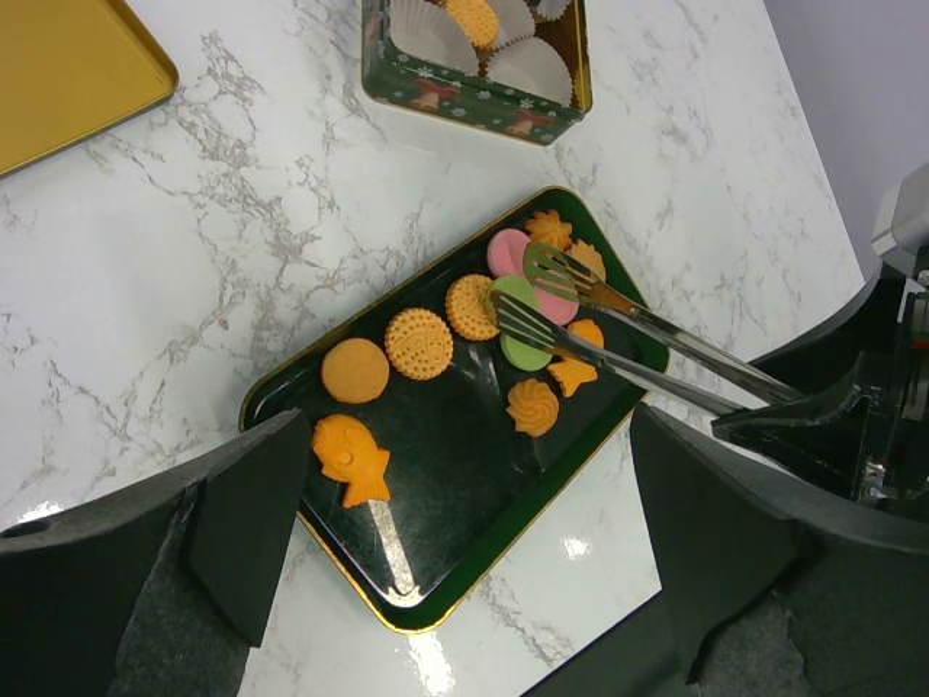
<question>Which side of the image would the green cookies move toward on its way to the orange fish, the left or the right?</question>
<answer>left</answer>
<question>is the green cookies down or up from the orange fish in the frame</question>
<answer>up</answer>
